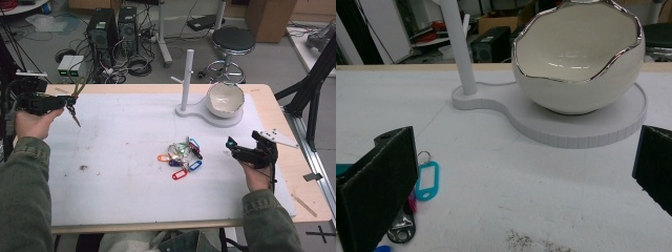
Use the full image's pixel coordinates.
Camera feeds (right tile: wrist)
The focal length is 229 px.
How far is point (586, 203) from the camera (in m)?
0.183
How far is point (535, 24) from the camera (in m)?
0.270
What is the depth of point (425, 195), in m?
0.212
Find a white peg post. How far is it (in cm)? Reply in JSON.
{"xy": [457, 44], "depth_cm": 29.3}
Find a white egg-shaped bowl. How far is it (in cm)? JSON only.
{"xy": [577, 58], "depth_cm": 28.4}
